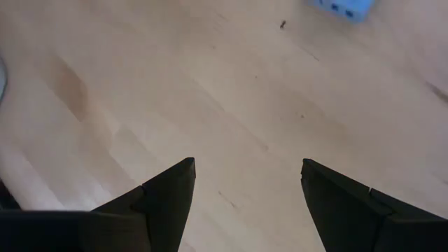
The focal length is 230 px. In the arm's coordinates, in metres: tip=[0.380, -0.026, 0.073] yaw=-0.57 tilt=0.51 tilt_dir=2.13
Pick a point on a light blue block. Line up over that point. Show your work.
Light blue block: pixel (352, 10)
Where the gripper would land: (284, 140)
Gap right in the image ≈ 0.042 m
Gap up in the image ≈ 0.083 m
Image right, in the arm's axes = (cos(yaw), sin(yaw)) = (cos(-0.57), sin(-0.57)) = (0.842, -0.540)
Image up, in the arm's axes = (-sin(yaw), cos(yaw)) = (0.540, 0.842)
Move = gap right * image right + gap up * image up = 0.042 * (0.842, -0.540) + 0.083 * (0.540, 0.842) = (0.080, 0.047) m
New position = tip + move = (0.380, -0.026) + (0.080, 0.047) = (0.460, 0.021) m
Distance to move = sqrt(0.080^2 + 0.047^2) = 0.093 m
Already lined up (within 0.02 m)? 0.093 >= 0.02, so no
